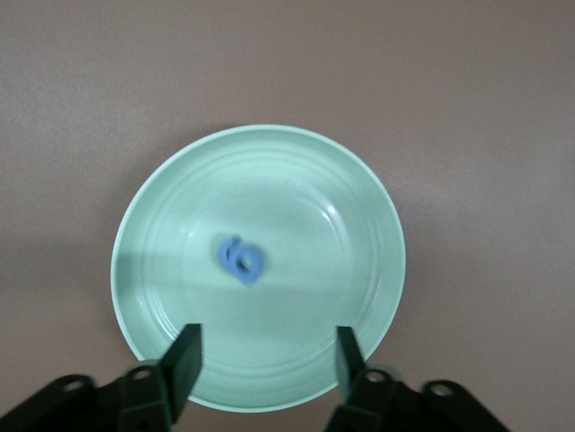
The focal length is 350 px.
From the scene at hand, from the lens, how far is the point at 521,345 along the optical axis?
33.0 centimetres

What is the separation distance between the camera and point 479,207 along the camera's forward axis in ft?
0.973

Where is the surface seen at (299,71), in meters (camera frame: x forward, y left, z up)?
(0.245, -0.007, 0.104)

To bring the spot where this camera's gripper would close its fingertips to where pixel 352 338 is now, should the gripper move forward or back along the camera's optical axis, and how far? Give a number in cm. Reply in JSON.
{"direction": "back", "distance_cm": 2.1}

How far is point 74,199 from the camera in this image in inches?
8.79

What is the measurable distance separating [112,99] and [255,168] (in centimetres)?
10.0

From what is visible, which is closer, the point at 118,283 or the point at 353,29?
the point at 118,283

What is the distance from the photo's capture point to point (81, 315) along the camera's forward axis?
0.770 feet

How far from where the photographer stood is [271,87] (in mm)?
242

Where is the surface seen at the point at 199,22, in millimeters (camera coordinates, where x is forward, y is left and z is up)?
(225, 59, 128)

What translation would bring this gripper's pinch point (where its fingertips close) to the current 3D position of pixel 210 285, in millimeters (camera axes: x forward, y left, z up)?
(82, 46, 16)

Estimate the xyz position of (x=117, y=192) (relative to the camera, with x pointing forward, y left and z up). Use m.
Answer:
(0.229, 0.114, 0.018)

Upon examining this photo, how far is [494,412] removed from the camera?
1.101ft

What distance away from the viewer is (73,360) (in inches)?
9.36

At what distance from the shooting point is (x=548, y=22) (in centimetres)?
28.6

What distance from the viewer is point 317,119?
0.253 m

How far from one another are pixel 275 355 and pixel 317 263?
7.7 centimetres

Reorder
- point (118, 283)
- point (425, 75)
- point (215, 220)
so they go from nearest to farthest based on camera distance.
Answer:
1. point (118, 283)
2. point (215, 220)
3. point (425, 75)

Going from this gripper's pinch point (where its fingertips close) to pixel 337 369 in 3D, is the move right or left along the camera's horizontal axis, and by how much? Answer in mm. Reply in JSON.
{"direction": "right", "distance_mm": 30}

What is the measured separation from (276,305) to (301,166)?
104mm

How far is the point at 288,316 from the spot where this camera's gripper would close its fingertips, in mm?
100

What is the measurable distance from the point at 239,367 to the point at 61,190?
0.172 m

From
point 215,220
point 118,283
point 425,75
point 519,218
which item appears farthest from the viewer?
point 519,218

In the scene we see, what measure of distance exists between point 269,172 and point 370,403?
172mm

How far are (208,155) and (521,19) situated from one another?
10.78 inches

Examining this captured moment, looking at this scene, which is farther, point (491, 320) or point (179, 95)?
point (491, 320)
